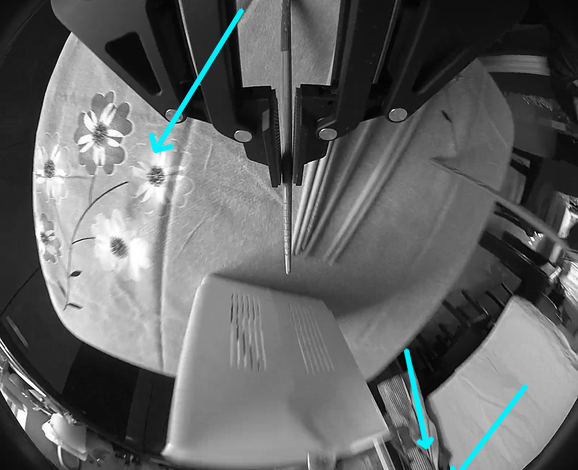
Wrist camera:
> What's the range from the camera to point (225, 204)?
Approx. 0.172 m.
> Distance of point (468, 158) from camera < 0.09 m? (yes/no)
No.
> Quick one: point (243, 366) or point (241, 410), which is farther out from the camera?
Point (243, 366).
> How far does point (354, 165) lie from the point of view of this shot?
Approx. 0.175 m.
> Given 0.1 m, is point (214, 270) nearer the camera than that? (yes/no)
No.
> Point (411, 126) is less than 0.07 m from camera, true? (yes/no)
No.
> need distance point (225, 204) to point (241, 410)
Approx. 0.146 m.
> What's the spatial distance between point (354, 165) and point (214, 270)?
Approx. 0.155 m.
